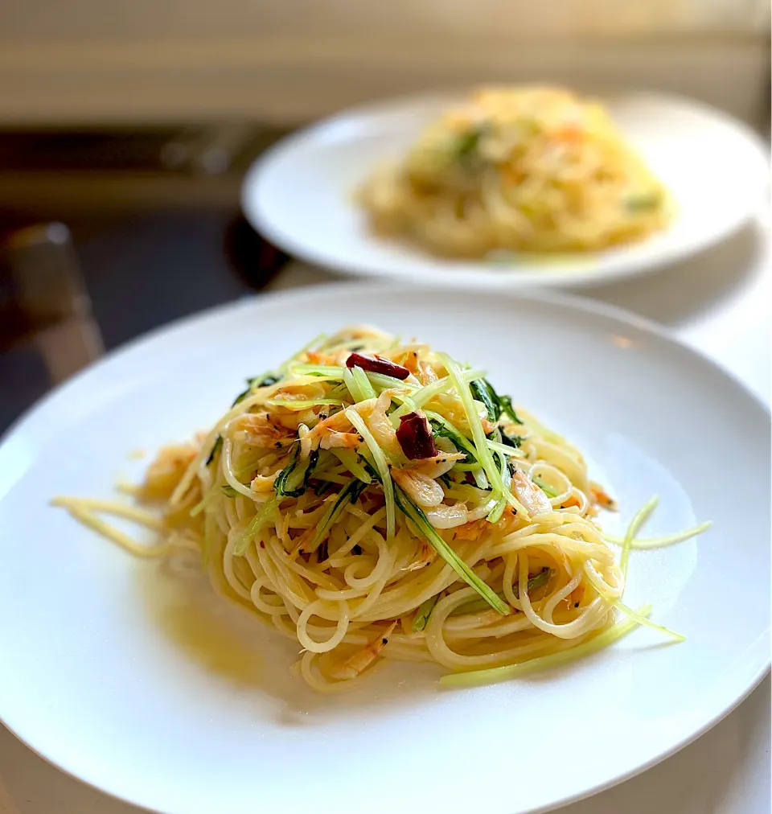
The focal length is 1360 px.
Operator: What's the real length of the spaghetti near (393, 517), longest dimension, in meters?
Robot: 0.198 meters
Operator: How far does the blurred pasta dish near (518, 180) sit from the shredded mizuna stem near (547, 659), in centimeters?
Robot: 31.8 centimeters
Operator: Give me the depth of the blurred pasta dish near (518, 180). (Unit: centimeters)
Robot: 66.8 centimeters
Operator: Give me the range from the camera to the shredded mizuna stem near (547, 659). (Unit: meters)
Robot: 0.412 meters
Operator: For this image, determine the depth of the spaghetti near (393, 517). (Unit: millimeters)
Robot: 427 millimeters
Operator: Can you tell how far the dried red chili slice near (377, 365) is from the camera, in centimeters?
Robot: 44.7 centimeters
